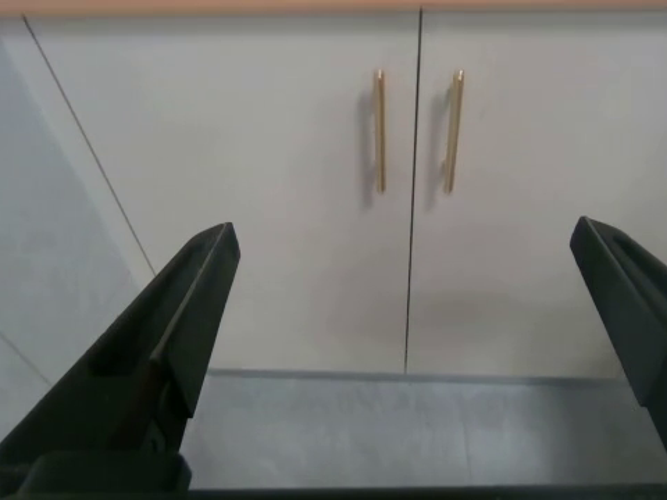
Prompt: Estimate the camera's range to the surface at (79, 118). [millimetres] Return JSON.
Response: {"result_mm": 522}

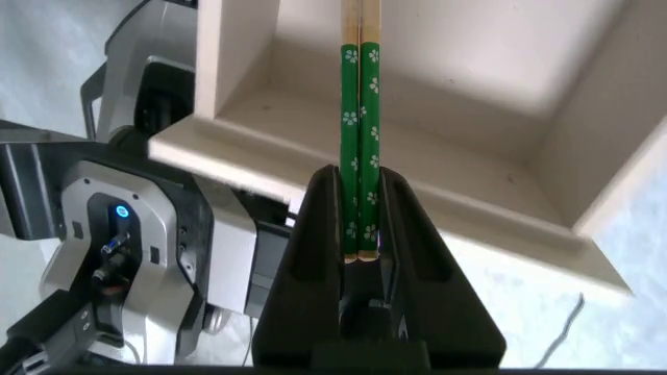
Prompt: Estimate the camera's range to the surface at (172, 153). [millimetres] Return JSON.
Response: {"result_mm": 279}

